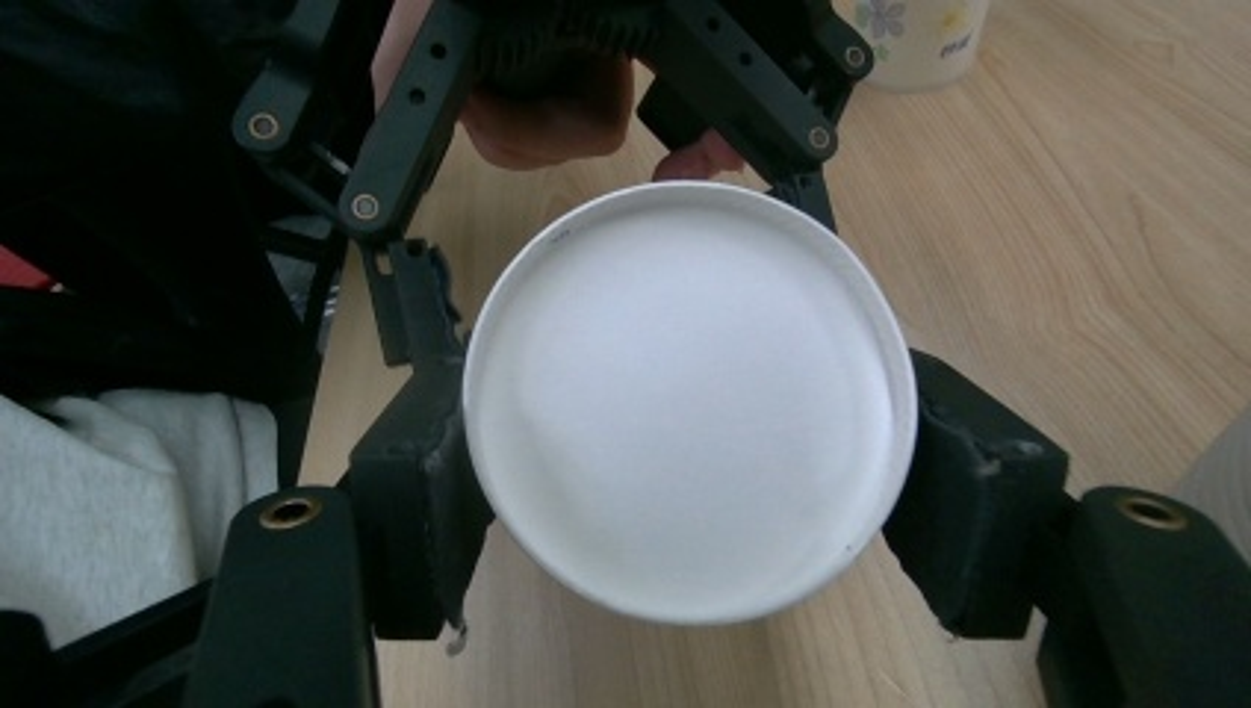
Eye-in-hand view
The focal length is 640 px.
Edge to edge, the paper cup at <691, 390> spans 5 cm.
